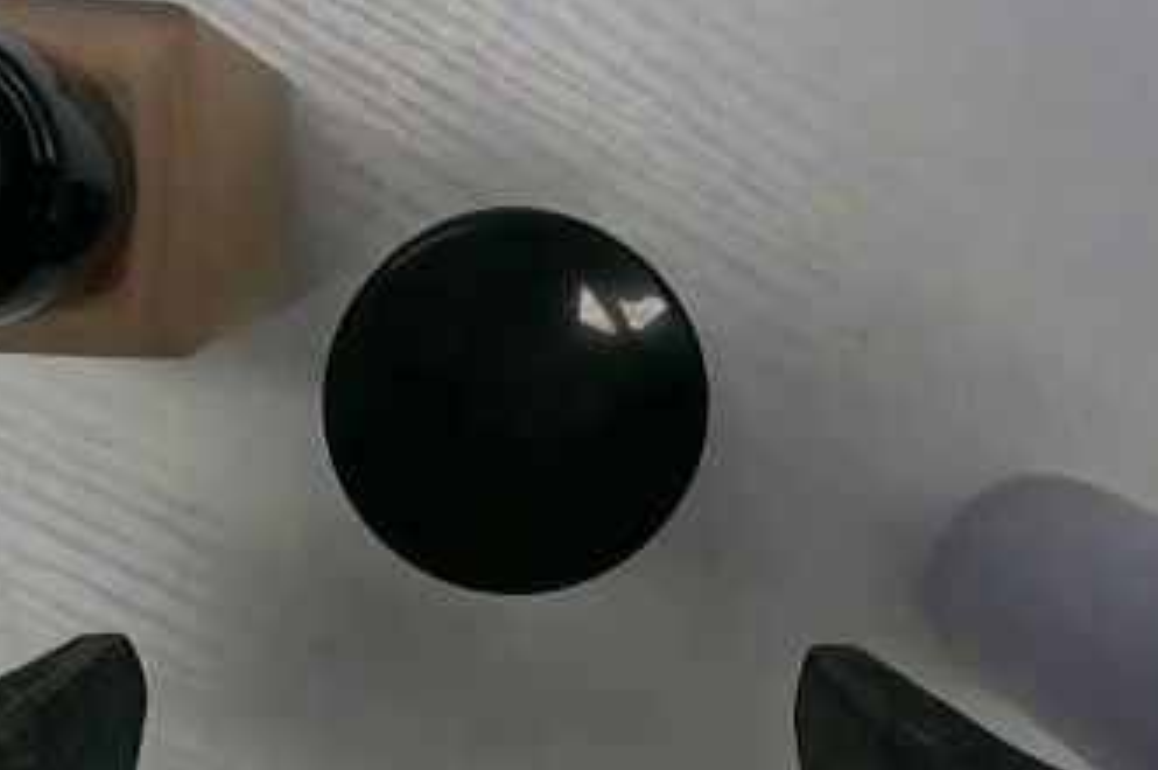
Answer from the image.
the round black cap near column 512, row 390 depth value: 152 mm
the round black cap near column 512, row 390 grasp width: 42 mm
